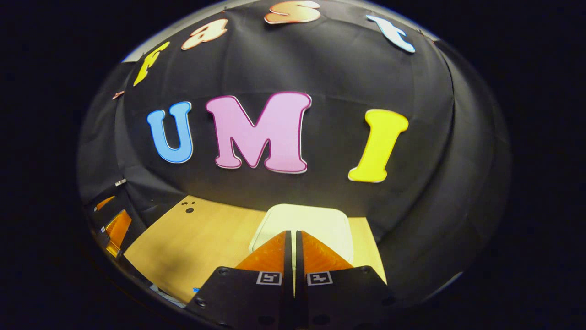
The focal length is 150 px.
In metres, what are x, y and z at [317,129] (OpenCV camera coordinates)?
(0.069, -0.132, 0.402)

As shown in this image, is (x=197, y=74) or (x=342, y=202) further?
(x=342, y=202)

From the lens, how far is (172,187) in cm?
66.1

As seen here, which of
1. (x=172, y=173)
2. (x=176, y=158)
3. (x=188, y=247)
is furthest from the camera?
(x=172, y=173)

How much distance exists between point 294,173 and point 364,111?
1.049 ft

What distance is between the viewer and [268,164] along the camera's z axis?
48.5cm

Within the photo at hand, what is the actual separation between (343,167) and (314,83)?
1.002 ft

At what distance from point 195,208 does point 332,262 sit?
79.7 cm

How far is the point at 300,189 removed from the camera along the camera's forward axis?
0.54 metres

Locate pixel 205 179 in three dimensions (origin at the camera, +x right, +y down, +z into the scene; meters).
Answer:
(-0.388, 0.043, 0.569)

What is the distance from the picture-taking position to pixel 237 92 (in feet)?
1.17

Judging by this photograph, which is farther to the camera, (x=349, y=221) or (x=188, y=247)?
(x=349, y=221)

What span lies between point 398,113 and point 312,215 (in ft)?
1.37

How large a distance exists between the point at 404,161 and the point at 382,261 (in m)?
0.60

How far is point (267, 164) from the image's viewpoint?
1.592ft

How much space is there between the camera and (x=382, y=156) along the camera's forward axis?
1.378ft

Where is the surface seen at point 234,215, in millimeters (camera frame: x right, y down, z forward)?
(-285, 243, 637)

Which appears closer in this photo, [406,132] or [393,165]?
[406,132]

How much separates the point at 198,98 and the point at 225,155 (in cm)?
25.6

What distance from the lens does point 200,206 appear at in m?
0.66

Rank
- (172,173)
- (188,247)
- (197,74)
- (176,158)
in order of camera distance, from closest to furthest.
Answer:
1. (197,74)
2. (188,247)
3. (176,158)
4. (172,173)

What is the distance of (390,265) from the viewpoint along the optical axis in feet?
1.54

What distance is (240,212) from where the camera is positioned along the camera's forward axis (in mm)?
662
